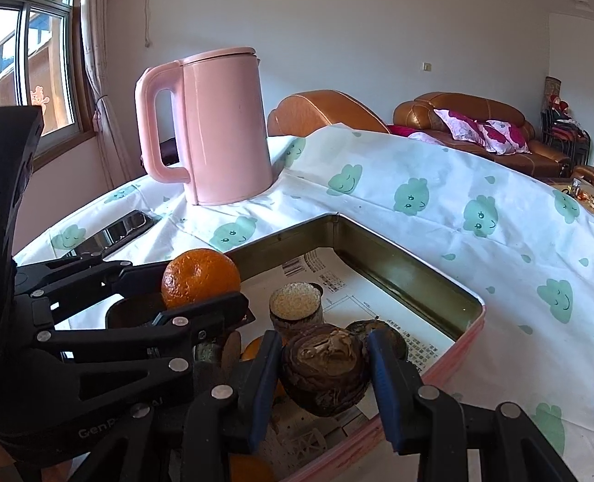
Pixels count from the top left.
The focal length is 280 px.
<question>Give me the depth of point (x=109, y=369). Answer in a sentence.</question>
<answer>The z-distance from the camera to point (x=109, y=369) is 7.0 centimetres.</answer>
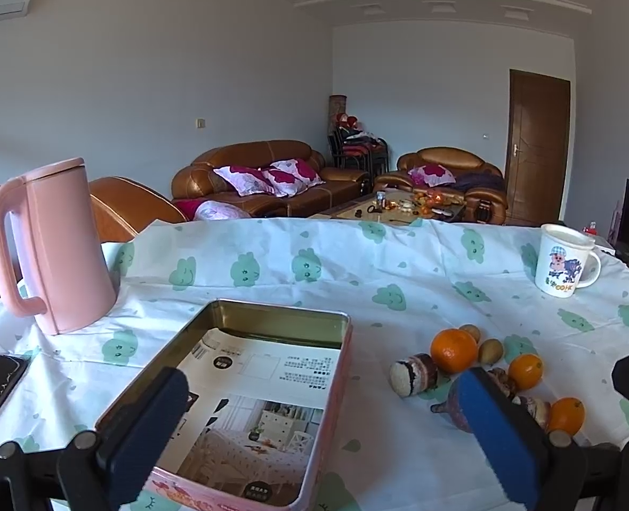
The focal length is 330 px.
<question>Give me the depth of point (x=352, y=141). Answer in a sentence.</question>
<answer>The z-distance from the camera to point (x=352, y=141) is 411.5 centimetres.</answer>
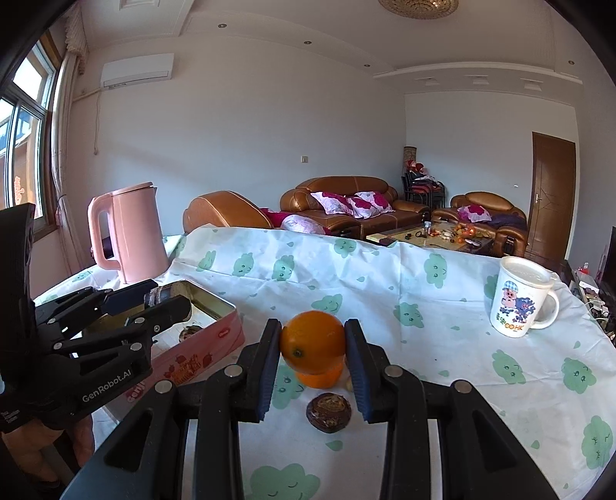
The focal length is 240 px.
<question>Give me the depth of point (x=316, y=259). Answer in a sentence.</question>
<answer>The z-distance from the camera to point (x=316, y=259) is 44.6 centimetres.</answer>
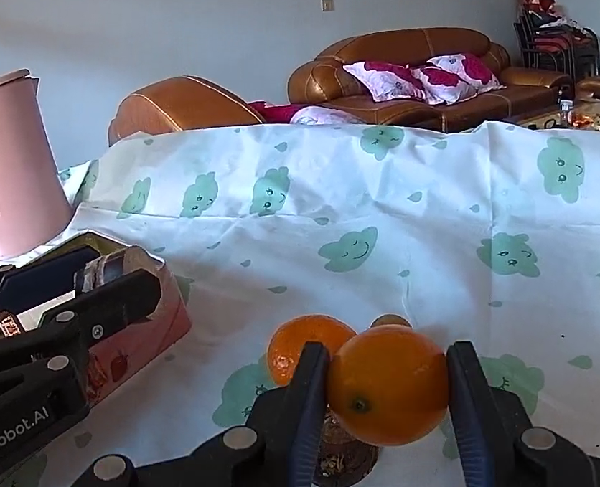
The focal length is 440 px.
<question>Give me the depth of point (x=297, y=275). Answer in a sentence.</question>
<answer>The z-distance from the camera to point (x=297, y=275) is 32.4 centimetres.</answer>
